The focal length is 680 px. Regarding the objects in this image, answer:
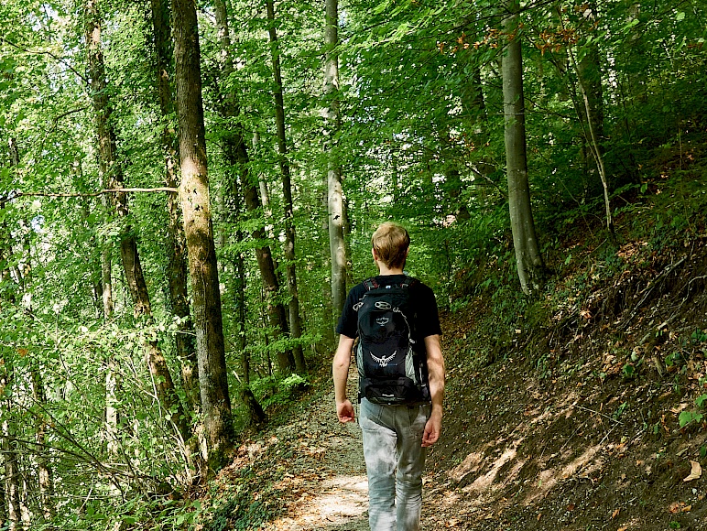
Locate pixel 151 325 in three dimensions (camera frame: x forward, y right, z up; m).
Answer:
(9.04, -2.70, -0.81)

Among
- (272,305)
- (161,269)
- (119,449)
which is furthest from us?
(161,269)

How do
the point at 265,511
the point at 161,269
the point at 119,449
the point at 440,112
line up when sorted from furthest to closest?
1. the point at 161,269
2. the point at 440,112
3. the point at 119,449
4. the point at 265,511

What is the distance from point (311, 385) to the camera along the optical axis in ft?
57.8

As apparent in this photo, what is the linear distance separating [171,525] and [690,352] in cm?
585

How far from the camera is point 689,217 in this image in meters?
6.14

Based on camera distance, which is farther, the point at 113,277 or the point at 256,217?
the point at 113,277

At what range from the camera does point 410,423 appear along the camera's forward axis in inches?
170

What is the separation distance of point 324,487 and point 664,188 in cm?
504

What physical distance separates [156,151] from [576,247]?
1031 centimetres

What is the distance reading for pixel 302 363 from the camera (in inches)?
754

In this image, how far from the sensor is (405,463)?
435cm

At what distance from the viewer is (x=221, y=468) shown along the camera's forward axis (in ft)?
27.0

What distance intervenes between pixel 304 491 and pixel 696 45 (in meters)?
7.23

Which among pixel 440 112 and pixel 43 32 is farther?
pixel 43 32

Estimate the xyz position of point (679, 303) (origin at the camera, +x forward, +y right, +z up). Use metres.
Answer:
(5.83, 2.77, -0.33)

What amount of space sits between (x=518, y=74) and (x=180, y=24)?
4189 millimetres

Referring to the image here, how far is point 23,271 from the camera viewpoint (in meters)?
13.0

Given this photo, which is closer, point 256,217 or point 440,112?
point 440,112

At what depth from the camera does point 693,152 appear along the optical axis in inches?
297

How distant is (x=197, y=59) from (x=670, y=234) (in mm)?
5878

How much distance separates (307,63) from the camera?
1224cm

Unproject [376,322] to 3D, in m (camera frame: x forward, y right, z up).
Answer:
(4.29, 0.15, -0.37)
